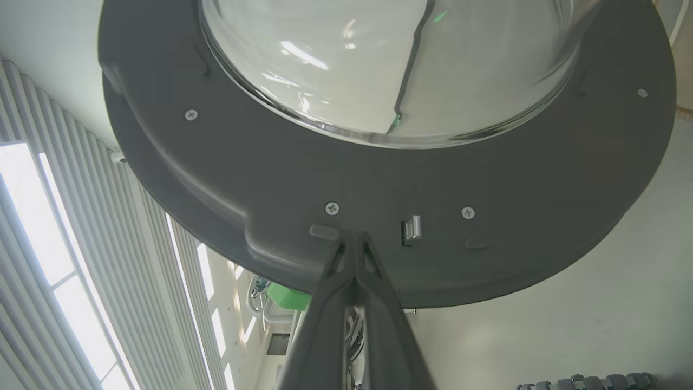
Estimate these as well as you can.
For this image, determine the depth of the surface at [144, 141].
A: 230 millimetres
B: 147 millimetres
Answer: B
From the camera's point of view, is the surface at [631, 305] more than 700 millimetres away?
A: Yes
B: No
Answer: B
Estimate how far from the lens the surface at [644, 240] is.
A: 387 millimetres
B: 185 millimetres
C: 88 millimetres
Answer: A
